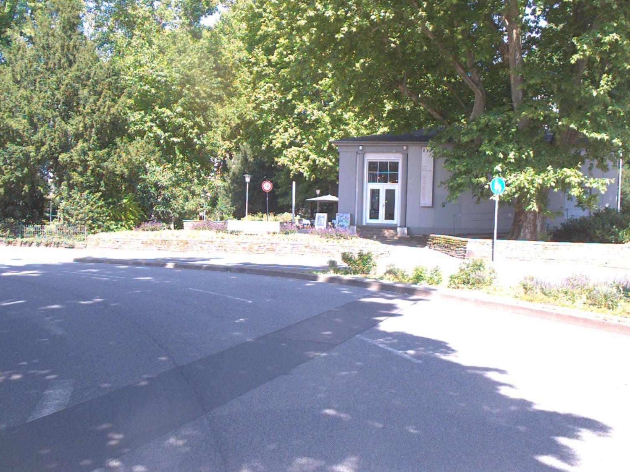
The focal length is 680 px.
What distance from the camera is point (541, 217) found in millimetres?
31242

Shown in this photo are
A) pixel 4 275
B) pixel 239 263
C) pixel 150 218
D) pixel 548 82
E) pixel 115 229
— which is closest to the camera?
pixel 4 275

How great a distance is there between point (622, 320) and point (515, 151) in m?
19.5

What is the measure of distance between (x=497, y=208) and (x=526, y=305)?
25.6 metres

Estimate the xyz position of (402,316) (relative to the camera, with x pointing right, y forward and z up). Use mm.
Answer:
(1450, 11259, -1273)

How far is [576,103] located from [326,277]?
1735 centimetres

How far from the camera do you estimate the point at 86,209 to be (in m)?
31.4

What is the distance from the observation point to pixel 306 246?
26.4 meters

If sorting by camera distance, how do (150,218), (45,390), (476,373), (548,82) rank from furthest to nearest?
(150,218)
(548,82)
(476,373)
(45,390)

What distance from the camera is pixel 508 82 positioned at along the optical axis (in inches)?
1226

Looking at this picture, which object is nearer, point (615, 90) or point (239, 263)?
point (239, 263)

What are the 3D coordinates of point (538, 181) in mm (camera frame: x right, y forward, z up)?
(9288, 27981, 2165)

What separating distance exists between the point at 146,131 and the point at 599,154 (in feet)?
75.9

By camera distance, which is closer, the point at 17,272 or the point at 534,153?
the point at 17,272

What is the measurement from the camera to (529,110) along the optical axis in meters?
27.6

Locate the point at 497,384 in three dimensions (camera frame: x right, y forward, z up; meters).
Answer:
(1.83, 6.75, -1.42)

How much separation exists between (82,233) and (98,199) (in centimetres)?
178

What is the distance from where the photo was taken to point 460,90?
123 ft

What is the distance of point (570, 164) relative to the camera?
94.8 ft

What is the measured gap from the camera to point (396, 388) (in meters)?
6.59

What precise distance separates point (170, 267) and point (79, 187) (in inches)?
483

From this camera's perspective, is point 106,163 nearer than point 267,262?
No

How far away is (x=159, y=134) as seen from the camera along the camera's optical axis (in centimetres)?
3753
